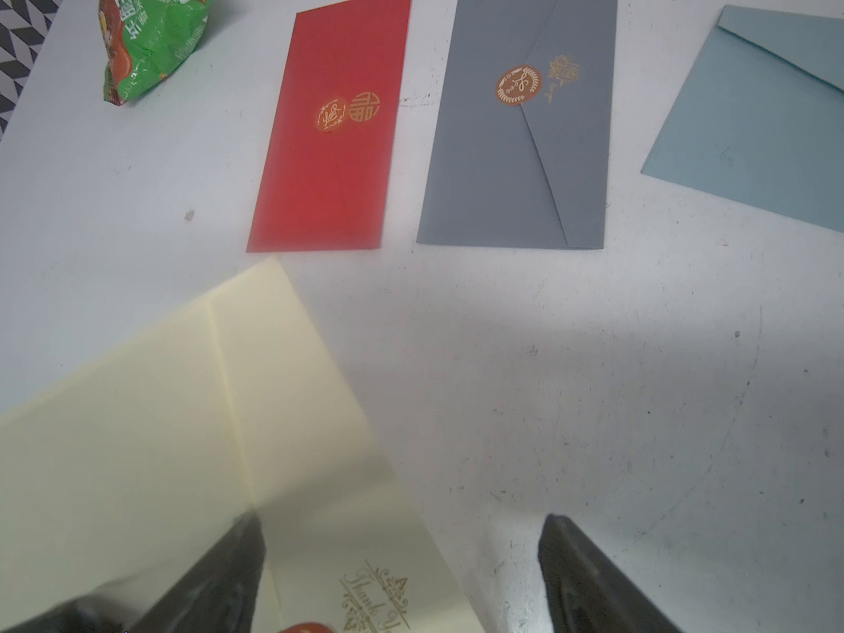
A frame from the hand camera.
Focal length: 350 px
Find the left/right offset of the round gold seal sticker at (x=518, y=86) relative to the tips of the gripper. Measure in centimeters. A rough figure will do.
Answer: Looks like 9 centimeters right.
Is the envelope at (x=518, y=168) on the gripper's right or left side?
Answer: That's right.
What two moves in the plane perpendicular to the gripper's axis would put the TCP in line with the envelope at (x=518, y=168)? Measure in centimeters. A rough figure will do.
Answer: Go 8 centimeters right and 7 centimeters up.
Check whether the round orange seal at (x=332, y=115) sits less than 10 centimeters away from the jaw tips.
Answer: No
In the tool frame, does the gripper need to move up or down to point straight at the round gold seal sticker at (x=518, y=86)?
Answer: The gripper should go up.
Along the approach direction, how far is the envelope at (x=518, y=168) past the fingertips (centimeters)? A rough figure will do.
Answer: 18 centimeters or so.
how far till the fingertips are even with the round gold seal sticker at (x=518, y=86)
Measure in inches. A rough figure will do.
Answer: 9 inches in the pointing direction.
